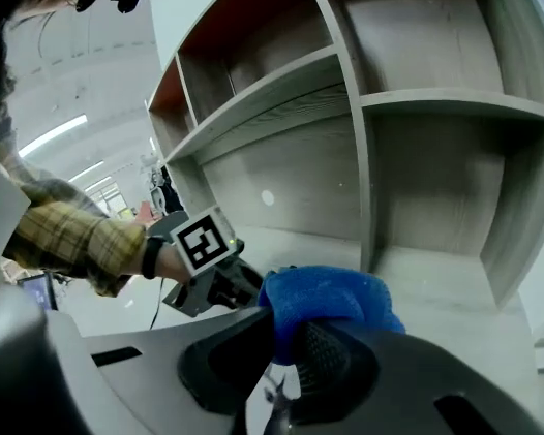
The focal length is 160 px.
What depth does the camera see the spot at <422, 225> at, in centimetres?
=> 23.1 cm
Looking at this photo, is the spot at <178, 99> farther from the camera than the spot at <329, 180>?
=> Yep
In terms of distance to the camera, which is greater: the spot at <204, 140> or the blue cloth?
=> The spot at <204, 140>
